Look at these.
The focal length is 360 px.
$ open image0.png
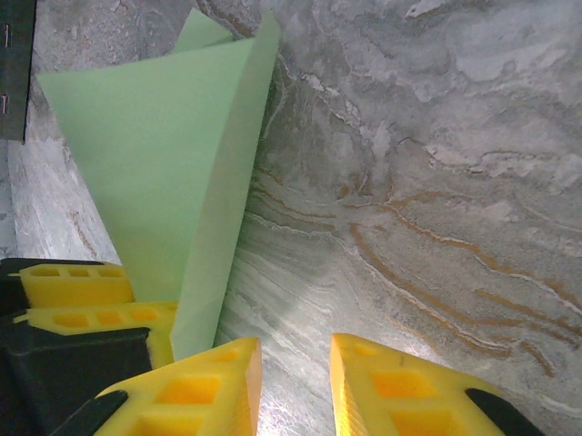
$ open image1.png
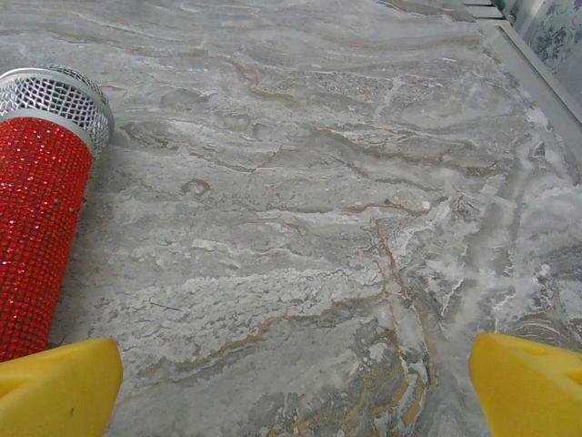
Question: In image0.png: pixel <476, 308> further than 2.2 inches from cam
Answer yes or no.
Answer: yes

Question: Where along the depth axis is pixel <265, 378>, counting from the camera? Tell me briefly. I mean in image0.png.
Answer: It's roughly 5.9 inches from the lens.

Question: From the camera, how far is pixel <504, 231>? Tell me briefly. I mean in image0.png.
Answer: 3.2 inches from the camera.

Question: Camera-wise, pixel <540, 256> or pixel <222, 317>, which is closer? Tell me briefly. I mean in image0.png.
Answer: Pixel <540, 256> sits closer.

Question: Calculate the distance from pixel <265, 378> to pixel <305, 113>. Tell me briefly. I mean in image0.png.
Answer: Approximately 4.3 inches.

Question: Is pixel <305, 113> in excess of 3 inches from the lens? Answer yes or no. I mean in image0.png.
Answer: yes

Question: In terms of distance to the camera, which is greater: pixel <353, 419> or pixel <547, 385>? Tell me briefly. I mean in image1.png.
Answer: Probably pixel <353, 419>.

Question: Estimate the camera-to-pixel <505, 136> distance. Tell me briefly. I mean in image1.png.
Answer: Close to 9.0 inches.

